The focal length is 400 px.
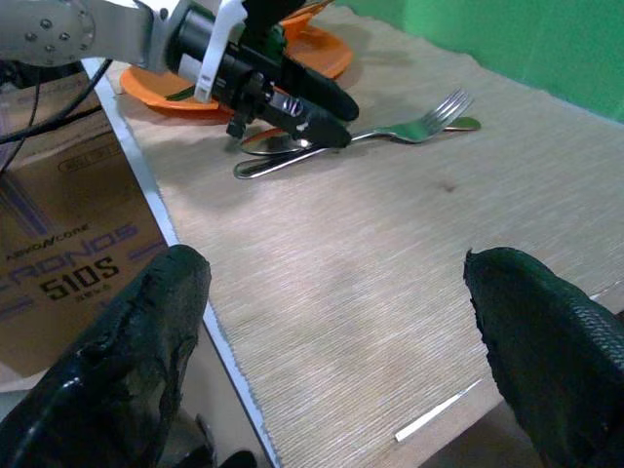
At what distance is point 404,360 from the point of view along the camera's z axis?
0.609 ft

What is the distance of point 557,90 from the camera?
0.342 meters

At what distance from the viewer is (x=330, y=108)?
0.309m

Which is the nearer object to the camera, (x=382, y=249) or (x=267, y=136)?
(x=382, y=249)

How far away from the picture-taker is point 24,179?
2.183 ft

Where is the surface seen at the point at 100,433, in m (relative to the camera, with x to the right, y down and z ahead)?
(-0.030, 0.030, 0.057)

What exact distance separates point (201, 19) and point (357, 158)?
13.9 cm

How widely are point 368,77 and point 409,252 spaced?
230 millimetres

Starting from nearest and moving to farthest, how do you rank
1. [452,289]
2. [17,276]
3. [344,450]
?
[344,450], [452,289], [17,276]

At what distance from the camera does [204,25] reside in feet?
0.807

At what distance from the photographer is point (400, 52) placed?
429 millimetres

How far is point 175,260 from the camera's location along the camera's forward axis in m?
0.087

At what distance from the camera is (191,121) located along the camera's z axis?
1.159 ft

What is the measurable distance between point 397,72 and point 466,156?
148mm

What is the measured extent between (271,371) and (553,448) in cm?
13.5

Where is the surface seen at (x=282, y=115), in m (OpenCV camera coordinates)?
(-0.020, -0.077, 0.266)

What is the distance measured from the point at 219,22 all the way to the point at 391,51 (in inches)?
9.88

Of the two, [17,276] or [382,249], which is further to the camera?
[17,276]

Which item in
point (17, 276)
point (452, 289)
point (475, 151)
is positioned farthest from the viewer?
point (17, 276)

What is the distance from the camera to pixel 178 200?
0.279 meters

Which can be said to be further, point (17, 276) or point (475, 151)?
point (17, 276)

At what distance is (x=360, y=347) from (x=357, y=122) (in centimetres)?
20.5

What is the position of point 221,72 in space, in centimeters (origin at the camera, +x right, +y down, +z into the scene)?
(-5.7, -9.9, 25.0)
